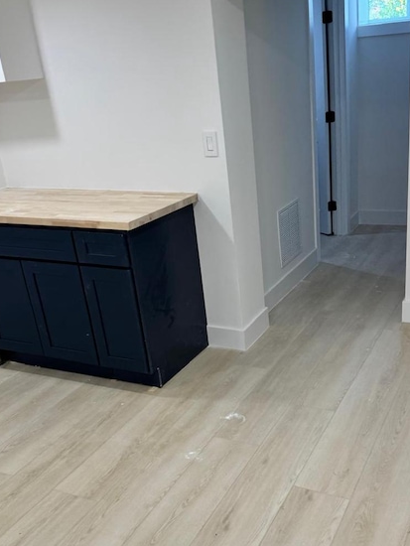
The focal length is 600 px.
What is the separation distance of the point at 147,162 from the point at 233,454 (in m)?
1.62

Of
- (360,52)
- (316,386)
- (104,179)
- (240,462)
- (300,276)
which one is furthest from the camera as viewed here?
(360,52)

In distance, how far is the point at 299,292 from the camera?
13.2ft

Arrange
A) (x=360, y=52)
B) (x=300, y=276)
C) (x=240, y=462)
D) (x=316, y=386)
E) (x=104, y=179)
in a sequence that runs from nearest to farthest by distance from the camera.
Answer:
(x=240, y=462)
(x=316, y=386)
(x=104, y=179)
(x=300, y=276)
(x=360, y=52)

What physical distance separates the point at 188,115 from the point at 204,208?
1.53 feet

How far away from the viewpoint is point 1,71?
315 cm

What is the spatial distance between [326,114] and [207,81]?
2.30m

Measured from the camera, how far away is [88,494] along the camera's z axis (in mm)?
2272

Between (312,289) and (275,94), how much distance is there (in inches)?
50.2

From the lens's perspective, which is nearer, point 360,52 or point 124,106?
point 124,106

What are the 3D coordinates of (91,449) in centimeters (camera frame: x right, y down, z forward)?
(-48, 76, 256)

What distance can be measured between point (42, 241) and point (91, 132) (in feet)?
2.42

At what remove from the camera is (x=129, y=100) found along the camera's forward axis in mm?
3186

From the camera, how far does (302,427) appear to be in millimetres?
2524

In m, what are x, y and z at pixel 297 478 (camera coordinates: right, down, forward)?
(0.35, 0.78, 2.21)

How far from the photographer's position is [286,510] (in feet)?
6.75

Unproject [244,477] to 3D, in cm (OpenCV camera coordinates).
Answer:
(15, 79, 225)

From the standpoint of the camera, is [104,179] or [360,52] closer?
[104,179]

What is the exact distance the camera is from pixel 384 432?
2.42 m

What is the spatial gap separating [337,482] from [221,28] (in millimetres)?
2123

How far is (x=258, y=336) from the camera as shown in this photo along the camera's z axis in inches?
136

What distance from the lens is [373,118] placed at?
5278mm

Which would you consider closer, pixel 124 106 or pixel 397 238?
pixel 124 106
